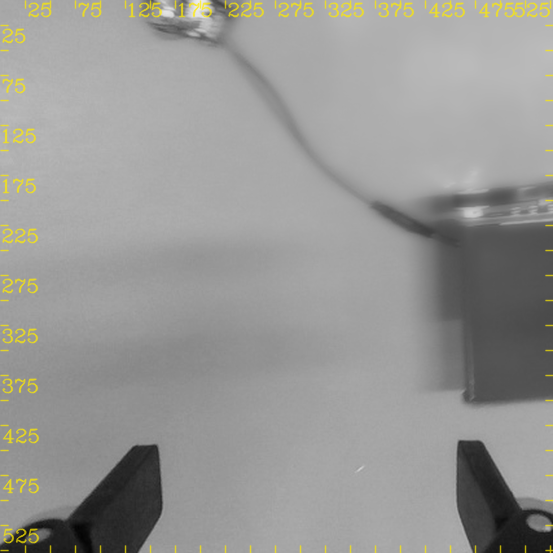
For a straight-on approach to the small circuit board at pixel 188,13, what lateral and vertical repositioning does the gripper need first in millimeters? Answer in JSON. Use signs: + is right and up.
{"right_mm": -116, "up_mm": 244}
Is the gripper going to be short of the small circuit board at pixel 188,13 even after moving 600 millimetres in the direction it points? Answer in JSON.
{"value": false}
